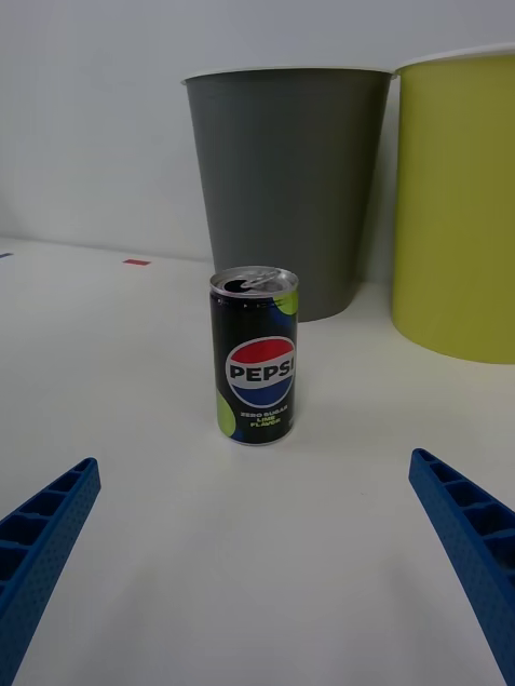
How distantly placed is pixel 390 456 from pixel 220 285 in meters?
0.147

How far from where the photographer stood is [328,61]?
48.3cm

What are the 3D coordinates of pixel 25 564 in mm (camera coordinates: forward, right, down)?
(93, -52, 50)

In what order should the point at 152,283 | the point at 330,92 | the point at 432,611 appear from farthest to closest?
the point at 152,283 → the point at 330,92 → the point at 432,611

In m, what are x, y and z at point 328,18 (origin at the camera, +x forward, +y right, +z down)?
(0.467, 0.079, -0.359)

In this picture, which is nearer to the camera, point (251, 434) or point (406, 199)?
point (251, 434)

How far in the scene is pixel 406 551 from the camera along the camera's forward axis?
0.202m

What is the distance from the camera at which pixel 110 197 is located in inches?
26.95

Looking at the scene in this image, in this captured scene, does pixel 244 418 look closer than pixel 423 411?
Yes

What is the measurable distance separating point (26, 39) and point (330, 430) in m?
0.732

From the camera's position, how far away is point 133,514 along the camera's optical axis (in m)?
0.223

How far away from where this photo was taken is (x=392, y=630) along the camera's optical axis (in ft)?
0.557

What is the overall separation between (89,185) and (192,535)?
0.645m

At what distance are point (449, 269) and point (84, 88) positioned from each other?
1.931ft

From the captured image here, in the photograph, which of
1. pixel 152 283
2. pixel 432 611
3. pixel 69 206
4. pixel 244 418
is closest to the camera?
pixel 432 611

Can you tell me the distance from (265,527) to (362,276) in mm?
422

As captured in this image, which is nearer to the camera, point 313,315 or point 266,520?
point 266,520

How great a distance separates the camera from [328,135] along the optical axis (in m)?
0.360

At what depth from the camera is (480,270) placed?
336 mm

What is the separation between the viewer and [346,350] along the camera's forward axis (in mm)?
394

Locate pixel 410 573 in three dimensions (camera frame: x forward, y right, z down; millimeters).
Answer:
(192, 70, 105)

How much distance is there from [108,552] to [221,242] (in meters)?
0.317

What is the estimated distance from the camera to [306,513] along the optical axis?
223 millimetres
